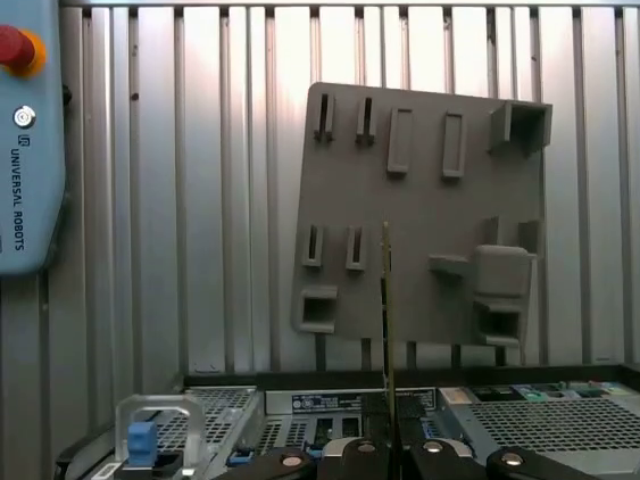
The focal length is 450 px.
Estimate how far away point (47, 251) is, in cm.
35.7
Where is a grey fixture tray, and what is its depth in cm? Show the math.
Location: (443, 166)
Edges: (408, 339), (431, 93)
Size in pixels = sqrt((431 - 408)**2 + (339 - 93)**2) = 247 px
Real size ~ 21.5 cm
Depth = focal length * real size / size in pixels = 450 * 21.5 / 247 = 39.2 cm
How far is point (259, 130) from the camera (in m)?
0.395
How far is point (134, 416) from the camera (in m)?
0.254
